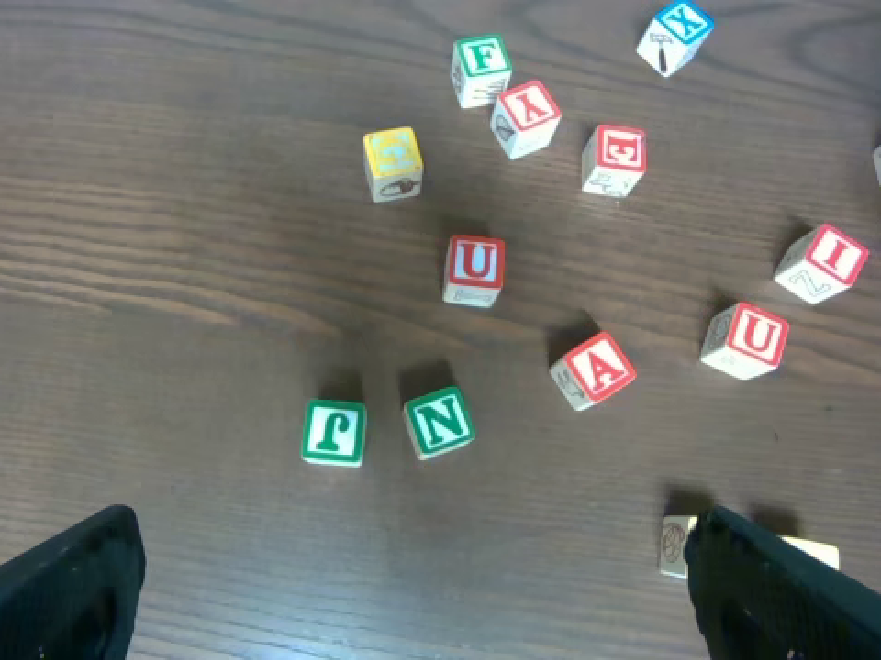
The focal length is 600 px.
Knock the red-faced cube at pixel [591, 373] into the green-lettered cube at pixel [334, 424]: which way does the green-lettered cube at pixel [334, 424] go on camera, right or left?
Left.
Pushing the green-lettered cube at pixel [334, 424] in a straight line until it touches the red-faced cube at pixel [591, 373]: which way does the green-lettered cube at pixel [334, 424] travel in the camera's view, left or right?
Right.
